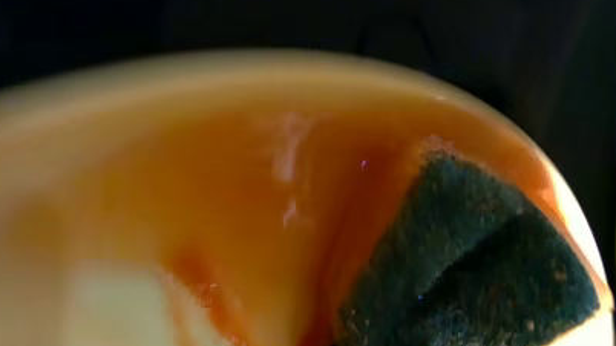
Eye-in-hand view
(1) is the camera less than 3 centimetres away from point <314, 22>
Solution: no
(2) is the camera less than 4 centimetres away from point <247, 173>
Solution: no
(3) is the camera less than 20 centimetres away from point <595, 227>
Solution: yes
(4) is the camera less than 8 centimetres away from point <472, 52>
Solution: no
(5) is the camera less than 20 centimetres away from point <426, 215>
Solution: yes
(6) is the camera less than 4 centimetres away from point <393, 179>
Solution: no
